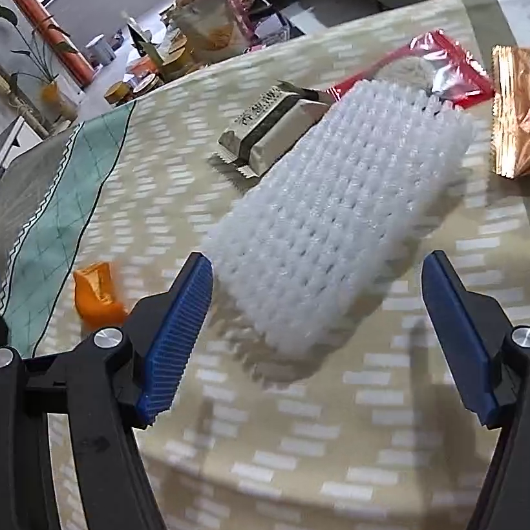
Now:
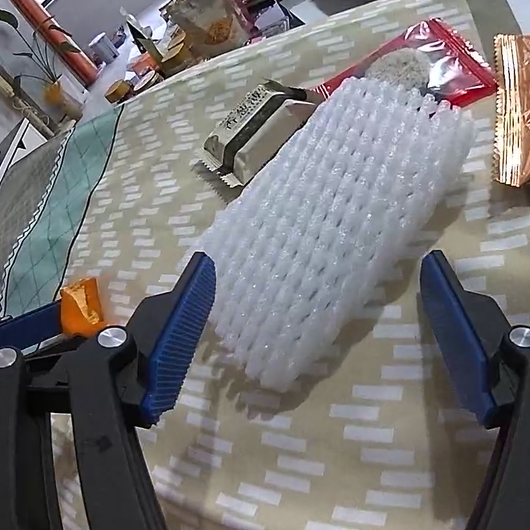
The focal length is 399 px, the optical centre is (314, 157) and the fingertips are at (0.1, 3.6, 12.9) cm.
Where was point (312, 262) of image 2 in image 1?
[330, 240]
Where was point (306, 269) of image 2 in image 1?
[324, 245]
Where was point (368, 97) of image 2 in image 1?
[379, 98]
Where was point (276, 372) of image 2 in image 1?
[294, 341]
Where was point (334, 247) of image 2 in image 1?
[350, 226]
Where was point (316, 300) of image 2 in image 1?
[332, 273]
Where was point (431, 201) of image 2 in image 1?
[435, 189]
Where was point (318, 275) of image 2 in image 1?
[334, 250]
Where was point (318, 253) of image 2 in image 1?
[335, 231]
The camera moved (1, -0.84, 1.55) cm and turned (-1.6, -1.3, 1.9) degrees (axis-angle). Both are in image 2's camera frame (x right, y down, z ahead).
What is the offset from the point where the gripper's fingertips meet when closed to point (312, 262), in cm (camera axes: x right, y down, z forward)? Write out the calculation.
Same point in image 1: (330, 240)
Lens distortion: small
With the camera's turn undone = (330, 240) rotated by (1.6, 1.3, -1.9) degrees = (342, 228)
Disparity in y = 228 - 262 = -34 px
Pixels from centre = 228 - 157 = 71 px
Depth = (focal length * move down - pixels from centre * move ahead) / disparity = (399 * (-0.84) - 71 * 1.55) / (-34) = (-335.16 - 110.05) / (-34) = -445.21 / (-34) = 13.1 cm
Right of the camera ≈ -0.1 cm
Down from the camera ≈ 3.6 cm
Offset = (right, down, depth) - fingertips = (-0.1, 3.6, 13.1) - (0.1, 3.6, 12.9) = (-0.2, 0.0, 0.2) cm
Would the fingertips close on that exact spot? yes
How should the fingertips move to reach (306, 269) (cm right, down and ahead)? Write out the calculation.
Same point in image 1: (324, 245)
Lens distortion: small
With the camera's turn undone = (324, 245) rotated by (1.6, 1.3, -1.9) degrees = (336, 233)
Disparity in y = 233 - 269 = -36 px
Pixels from centre = 233 - 157 = 76 px
Depth = (focal length * move down - pixels from centre * move ahead) / disparity = (399 * (-0.84) - 76 * 1.55) / (-36) = (-335.16 - 117.8) / (-36) = -452.96 / (-36) = 12.6 cm
Right of the camera = (x - centre x) * depth / focal length = (306 - 314) * 12.6 / 399 = -0.3 cm
Down from the camera = (y - centre y) * depth / focal length = (269 - 157) * 12.6 / 399 = 3.5 cm
Offset = (right, down, depth) - fingertips = (-0.3, 3.5, 12.6) - (0.1, 3.6, 12.9) = (-0.4, -0.1, -0.3) cm
Would the fingertips close on that exact spot? yes
